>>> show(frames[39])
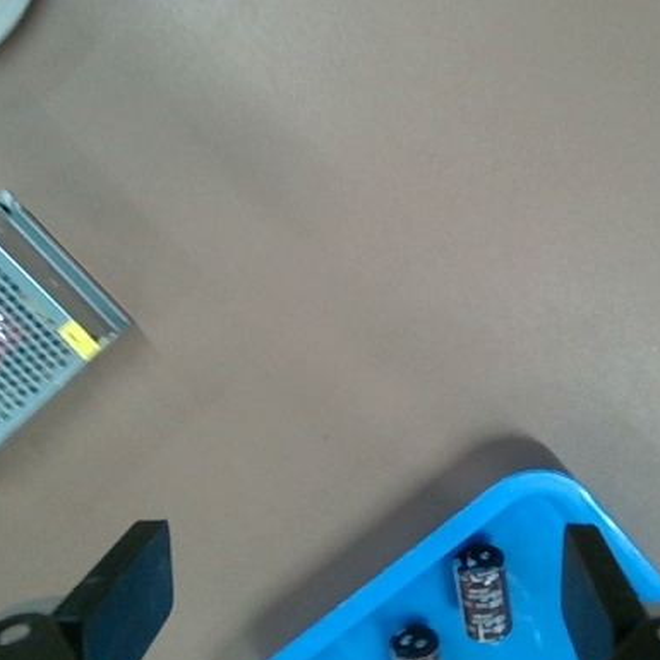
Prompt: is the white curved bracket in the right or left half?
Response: left

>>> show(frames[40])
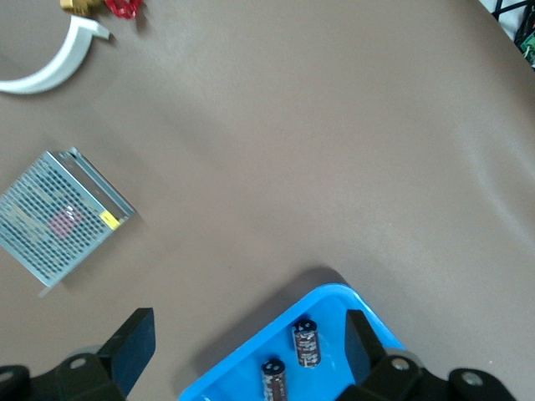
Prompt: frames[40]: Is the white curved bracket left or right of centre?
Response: left

